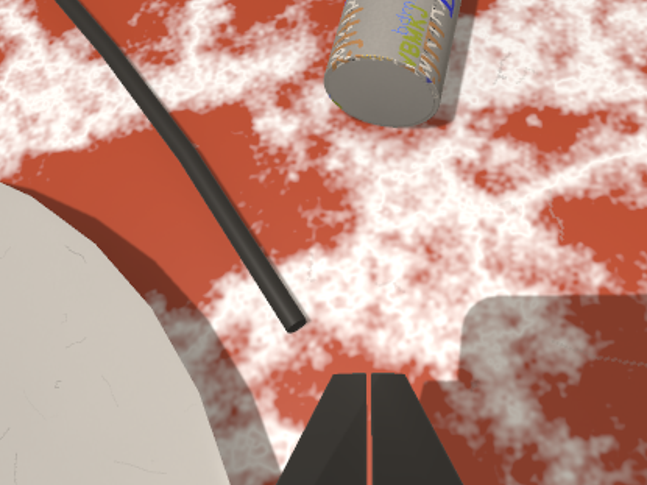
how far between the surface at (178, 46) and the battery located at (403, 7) They're about 6.6 centimetres apart.
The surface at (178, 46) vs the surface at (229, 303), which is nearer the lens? The surface at (229, 303) is the nearer one.
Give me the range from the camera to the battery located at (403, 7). 13.8 centimetres.
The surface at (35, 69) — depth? It's about 18.0 centimetres away.
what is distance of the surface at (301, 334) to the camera Approximately 14.1 centimetres.
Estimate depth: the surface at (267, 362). That's 13.9 centimetres.
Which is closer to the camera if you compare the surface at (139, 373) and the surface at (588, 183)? The surface at (139, 373), I think.
